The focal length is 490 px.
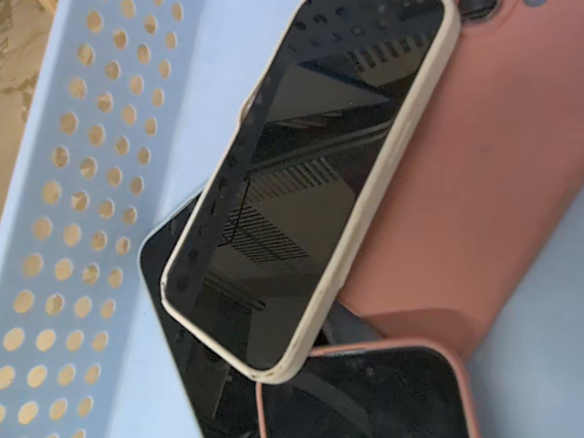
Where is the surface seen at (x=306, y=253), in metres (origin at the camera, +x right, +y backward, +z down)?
(0.004, -0.193, 0.012)

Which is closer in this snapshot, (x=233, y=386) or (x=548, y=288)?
(x=548, y=288)

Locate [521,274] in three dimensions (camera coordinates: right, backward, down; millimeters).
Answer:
(76, -178, 17)

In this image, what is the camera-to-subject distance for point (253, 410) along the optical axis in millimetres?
206

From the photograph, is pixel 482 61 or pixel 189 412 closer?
pixel 482 61

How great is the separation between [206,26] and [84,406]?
196mm

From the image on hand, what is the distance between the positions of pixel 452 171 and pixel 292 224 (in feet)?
0.21

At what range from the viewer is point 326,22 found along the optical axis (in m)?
0.22

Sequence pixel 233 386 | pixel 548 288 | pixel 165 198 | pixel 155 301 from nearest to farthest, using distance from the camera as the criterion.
1. pixel 548 288
2. pixel 233 386
3. pixel 155 301
4. pixel 165 198

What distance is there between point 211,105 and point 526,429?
0.621 feet

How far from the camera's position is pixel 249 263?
0.20 metres

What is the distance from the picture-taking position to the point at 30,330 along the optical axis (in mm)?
200

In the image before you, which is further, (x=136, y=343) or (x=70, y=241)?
(x=136, y=343)

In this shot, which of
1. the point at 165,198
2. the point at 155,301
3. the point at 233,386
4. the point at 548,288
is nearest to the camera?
the point at 548,288

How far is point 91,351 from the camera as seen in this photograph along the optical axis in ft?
0.75

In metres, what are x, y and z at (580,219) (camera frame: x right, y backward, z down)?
(0.096, -0.180, 0.000)

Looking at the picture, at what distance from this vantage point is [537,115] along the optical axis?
18.2cm

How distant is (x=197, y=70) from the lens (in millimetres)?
265

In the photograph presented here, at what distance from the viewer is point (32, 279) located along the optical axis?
0.649 ft

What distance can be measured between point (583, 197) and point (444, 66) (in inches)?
2.53

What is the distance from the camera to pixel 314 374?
0.627 feet

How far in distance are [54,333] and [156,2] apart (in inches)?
6.26

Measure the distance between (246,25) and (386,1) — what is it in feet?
0.27
